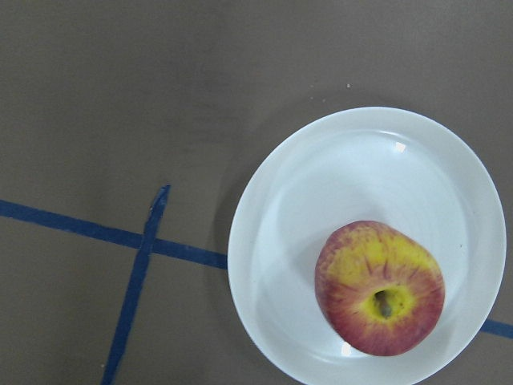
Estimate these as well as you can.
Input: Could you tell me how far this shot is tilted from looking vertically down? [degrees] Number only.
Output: 6
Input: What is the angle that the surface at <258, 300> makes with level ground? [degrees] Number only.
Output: 24
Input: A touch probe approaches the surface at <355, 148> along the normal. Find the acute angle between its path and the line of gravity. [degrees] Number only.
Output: 6
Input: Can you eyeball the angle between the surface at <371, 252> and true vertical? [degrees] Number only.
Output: 47
